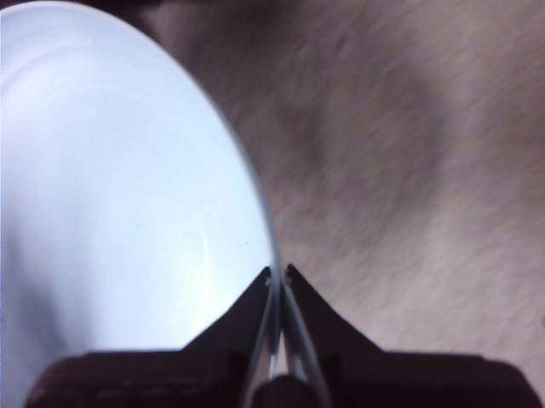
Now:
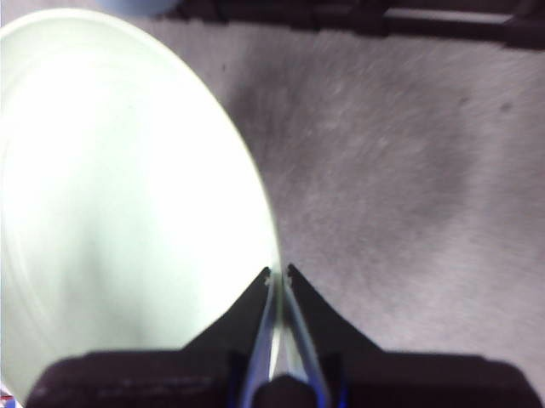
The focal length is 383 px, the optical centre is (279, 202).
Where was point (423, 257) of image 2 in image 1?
[296, 225]
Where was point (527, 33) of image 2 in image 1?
out of view
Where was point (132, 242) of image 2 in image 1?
out of view
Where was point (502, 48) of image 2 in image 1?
out of view
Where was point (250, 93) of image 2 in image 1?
hidden
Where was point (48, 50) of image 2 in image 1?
out of view
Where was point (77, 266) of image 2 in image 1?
out of view
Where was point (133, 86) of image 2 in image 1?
out of view
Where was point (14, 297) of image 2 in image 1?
out of view
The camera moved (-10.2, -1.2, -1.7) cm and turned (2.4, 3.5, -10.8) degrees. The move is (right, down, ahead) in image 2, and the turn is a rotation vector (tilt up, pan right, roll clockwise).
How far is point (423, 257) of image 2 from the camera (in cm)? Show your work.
In image 1: (296, 225)
Lens distortion: small
With the camera's turn undone = (296, 225) rotated by (-2.4, -3.5, 10.8) degrees = (267, 242)
Disparity in x = 267 − 423 = -156 px
Pixels from centre = 267 − 279 = -12 px
Depth = (focal length × move right − pixels from centre × move ahead) / disparity = (383 × (-10.2) − (-12) × (-1.7)) / (-156) = (-3906.6 − 20.4) / (-156) = -3927 / (-156) = 25.2 cm
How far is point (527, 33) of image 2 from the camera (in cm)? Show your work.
In image 1: out of view, so can't triangulate
Depth ≈ 22.3 cm
